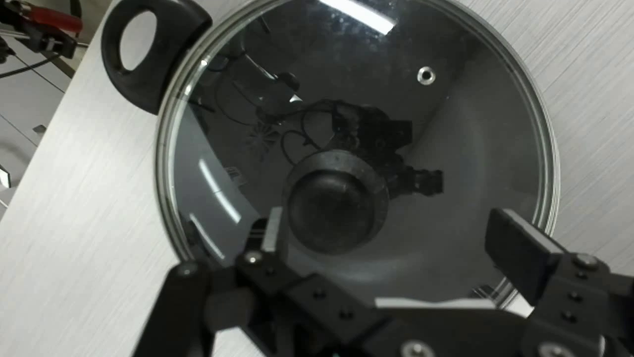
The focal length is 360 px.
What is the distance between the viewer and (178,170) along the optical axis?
0.247m

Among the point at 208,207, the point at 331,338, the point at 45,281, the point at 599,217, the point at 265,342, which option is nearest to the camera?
the point at 331,338

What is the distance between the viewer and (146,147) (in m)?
0.371

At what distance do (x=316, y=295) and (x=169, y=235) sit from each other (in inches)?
7.44

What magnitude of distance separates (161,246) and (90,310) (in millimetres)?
132

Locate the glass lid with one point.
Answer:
[496,124]

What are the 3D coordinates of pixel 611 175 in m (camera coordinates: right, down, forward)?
(0.237, -0.004, 0.294)

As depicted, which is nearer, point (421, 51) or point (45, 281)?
point (421, 51)

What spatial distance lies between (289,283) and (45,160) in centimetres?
42.2

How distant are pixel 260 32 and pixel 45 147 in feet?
1.047

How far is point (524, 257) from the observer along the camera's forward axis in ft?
0.436

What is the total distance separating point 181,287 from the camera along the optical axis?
10.0 centimetres

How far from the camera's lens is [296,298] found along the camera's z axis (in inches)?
3.55

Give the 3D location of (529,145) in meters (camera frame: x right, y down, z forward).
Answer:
(0.127, -0.021, 0.220)

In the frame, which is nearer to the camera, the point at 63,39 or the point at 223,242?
the point at 223,242

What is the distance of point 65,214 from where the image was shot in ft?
1.331

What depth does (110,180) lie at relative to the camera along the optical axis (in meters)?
0.386

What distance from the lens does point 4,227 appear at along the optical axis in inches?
16.83
